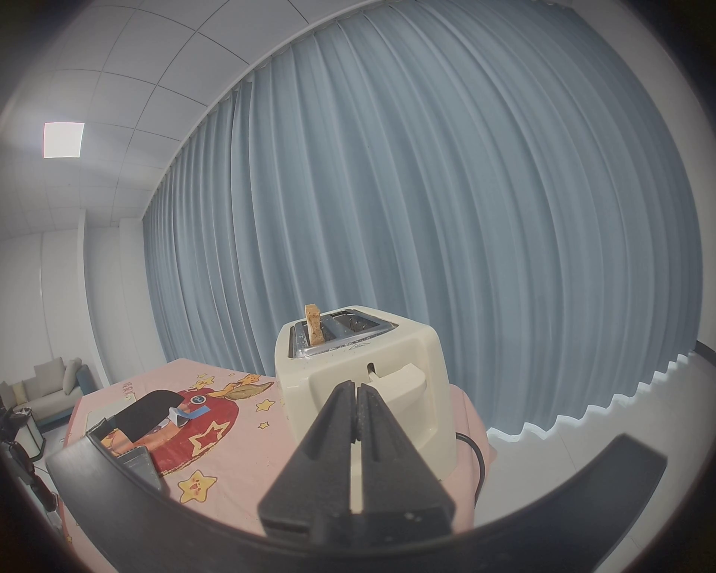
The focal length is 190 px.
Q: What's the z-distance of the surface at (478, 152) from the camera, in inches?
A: 23.7 inches
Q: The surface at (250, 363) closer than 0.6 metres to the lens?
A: No
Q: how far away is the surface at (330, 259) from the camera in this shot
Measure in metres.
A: 0.868 metres
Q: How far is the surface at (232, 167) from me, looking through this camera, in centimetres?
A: 103.8 centimetres
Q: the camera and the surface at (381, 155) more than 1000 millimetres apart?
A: No
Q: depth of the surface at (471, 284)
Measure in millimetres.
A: 693 millimetres
